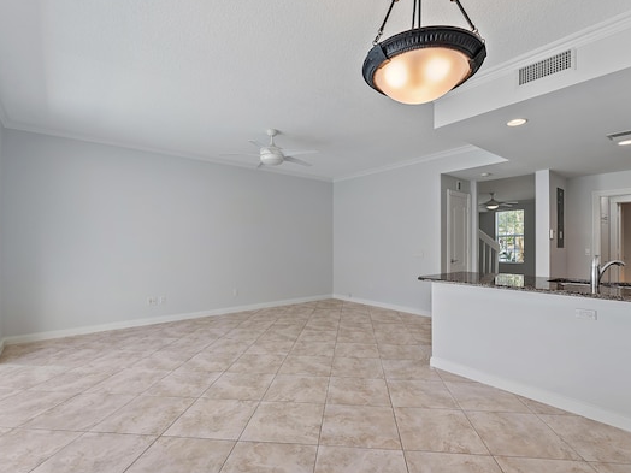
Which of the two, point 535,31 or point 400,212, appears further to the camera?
point 400,212

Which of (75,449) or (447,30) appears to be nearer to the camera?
(447,30)

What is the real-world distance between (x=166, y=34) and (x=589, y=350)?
3.79 metres

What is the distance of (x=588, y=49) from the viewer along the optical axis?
215 cm

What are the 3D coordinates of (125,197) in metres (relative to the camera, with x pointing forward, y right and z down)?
(4.79, -2.75, -0.56)

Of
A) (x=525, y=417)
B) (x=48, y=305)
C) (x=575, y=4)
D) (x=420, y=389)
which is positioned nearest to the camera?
(x=575, y=4)

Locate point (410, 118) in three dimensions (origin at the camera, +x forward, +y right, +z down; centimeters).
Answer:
(370, 106, -132)

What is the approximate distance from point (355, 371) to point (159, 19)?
325 cm

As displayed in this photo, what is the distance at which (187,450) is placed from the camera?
6.53ft

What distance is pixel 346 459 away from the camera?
6.29ft

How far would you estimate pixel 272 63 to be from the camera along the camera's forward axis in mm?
2612

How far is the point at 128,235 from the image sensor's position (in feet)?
15.7

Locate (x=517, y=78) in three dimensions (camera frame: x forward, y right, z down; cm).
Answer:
(247, 150, -117)

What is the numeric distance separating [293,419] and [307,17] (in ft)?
8.89

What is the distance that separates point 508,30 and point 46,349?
5385 millimetres

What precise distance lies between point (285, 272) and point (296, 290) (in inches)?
18.1

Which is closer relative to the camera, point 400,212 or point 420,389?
point 420,389

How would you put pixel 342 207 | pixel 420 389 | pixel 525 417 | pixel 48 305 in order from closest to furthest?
pixel 525 417, pixel 420 389, pixel 48 305, pixel 342 207

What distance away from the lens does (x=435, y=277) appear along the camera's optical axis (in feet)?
11.3

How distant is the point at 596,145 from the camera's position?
3441mm

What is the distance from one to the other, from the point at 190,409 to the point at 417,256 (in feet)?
14.0

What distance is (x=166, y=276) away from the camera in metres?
5.12

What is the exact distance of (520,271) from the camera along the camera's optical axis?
29.7 ft
